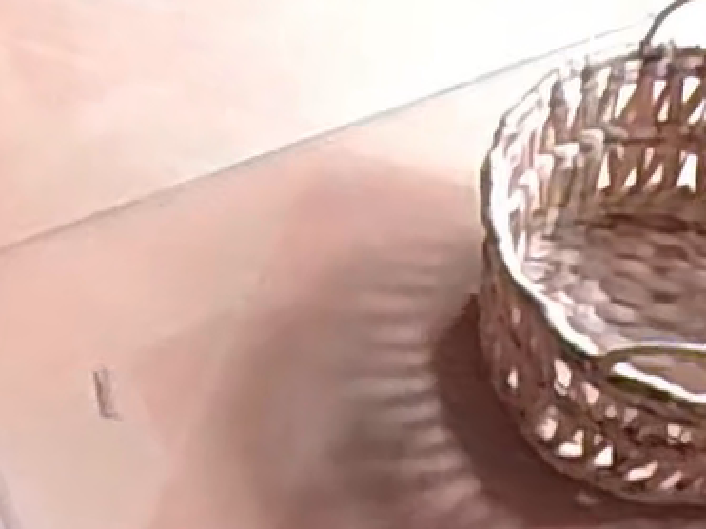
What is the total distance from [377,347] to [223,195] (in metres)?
0.164

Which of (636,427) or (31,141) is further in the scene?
(31,141)

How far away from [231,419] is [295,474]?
57mm

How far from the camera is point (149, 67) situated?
3.222ft

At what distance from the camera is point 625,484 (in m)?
0.809

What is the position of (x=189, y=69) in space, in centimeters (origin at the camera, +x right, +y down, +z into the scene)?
(-12.3, -14.7, 98.2)

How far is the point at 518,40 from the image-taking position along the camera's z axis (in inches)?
40.34

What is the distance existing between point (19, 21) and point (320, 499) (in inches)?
17.62

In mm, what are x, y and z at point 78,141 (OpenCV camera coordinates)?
(-196, -88, 936)

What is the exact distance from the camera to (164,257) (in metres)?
0.916

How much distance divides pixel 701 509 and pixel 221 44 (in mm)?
486

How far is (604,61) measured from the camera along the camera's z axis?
816mm

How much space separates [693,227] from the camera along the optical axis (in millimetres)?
935

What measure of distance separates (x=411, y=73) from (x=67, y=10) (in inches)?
10.75

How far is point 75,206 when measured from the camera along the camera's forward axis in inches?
36.42

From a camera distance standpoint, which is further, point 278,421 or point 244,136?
point 244,136

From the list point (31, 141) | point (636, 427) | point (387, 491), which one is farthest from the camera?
point (31, 141)

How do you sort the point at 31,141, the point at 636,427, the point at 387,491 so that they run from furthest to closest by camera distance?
the point at 31,141, the point at 387,491, the point at 636,427

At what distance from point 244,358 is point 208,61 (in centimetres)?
24.5

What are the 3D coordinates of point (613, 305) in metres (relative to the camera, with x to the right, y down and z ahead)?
(0.181, 0.028, 0.906)

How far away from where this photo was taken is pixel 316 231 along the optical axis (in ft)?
3.022

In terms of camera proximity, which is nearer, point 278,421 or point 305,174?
point 278,421

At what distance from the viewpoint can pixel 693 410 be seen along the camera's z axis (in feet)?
2.282
